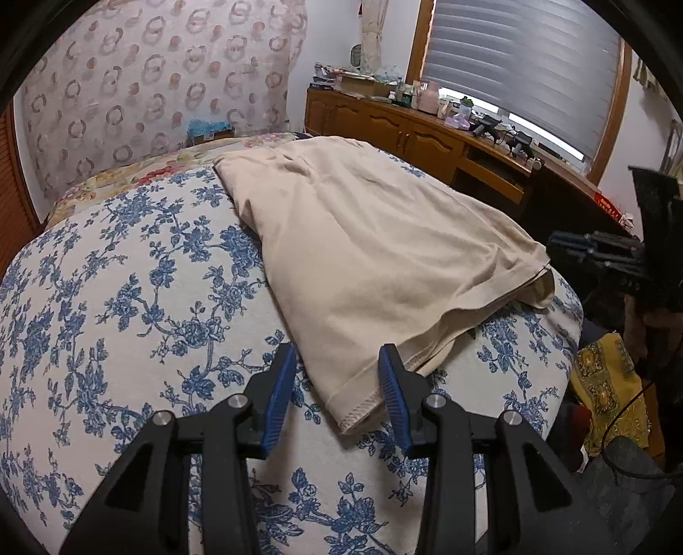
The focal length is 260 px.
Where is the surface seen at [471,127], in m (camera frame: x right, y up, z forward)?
(0.765, 0.903, 1.176)

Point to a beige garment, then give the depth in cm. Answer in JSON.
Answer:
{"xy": [367, 239], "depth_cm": 19.1}

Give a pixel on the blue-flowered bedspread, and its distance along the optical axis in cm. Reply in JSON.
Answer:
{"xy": [128, 299], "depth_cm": 15.9}

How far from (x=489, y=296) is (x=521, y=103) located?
171.5 cm

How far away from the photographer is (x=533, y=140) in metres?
1.009

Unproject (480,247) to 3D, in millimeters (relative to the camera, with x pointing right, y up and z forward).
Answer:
(120, 30, 199)

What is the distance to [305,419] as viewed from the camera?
13.0 cm

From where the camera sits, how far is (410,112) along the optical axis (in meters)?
1.305

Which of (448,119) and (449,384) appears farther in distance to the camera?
(448,119)

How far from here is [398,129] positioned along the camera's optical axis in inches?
52.76

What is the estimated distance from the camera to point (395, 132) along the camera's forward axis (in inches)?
53.60

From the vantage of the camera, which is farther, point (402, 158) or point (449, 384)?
point (402, 158)

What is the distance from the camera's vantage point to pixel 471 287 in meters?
0.174

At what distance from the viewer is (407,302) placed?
0.159m

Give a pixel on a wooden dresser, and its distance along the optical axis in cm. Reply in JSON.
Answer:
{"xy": [427, 137], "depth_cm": 122.0}

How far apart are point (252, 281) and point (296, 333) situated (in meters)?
0.064

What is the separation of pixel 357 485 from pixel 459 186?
146.0 centimetres

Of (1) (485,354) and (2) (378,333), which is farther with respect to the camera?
(1) (485,354)

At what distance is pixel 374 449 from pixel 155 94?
2.160 m

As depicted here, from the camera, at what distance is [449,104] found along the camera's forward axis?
4.096 ft
